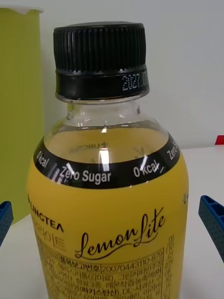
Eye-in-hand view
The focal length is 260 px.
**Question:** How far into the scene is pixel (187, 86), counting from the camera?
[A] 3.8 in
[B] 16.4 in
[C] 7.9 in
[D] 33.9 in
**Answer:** B

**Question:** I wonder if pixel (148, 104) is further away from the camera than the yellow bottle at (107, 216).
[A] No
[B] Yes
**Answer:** B

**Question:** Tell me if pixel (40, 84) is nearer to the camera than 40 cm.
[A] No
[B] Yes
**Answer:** B

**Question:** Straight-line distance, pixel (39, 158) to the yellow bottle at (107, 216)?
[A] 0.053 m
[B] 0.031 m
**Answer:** B

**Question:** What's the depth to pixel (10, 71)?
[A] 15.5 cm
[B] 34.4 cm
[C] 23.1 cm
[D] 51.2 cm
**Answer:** C

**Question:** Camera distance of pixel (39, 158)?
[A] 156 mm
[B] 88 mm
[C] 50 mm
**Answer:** B

